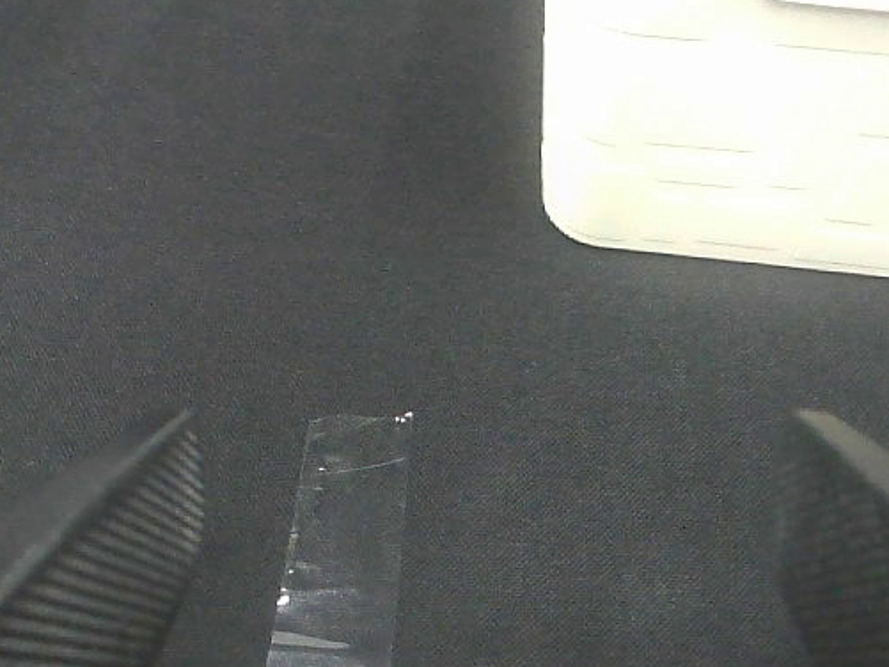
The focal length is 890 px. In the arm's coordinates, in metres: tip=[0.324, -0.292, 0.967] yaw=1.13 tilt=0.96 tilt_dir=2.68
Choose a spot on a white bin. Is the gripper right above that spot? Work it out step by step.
White bin: pixel (770, 78)
Going straight down, the gripper lands: below the picture
Error right in the picture ≈ 0.113 m
Error up in the picture ≈ 0.192 m
Picture right, in the arm's axes = (cos(yaw), sin(yaw)) = (cos(1.13), sin(1.13)) = (0.427, 0.904)
Picture up, in the arm's axes = (-sin(yaw), cos(yaw)) = (-0.904, 0.427)
Move = error right × picture right + error up × picture up = 0.113 × (0.427, 0.904) + 0.192 × (-0.904, 0.427) = (-0.125, 0.184) m
Goal = tip + move = (0.324, -0.292) + (-0.125, 0.184) = (0.199, -0.108) m
Length of the move = √((-0.125)² + 0.184²) = 0.222 m
Lined up (within 0.02 m)? 0.222 ≥ 0.02, so no
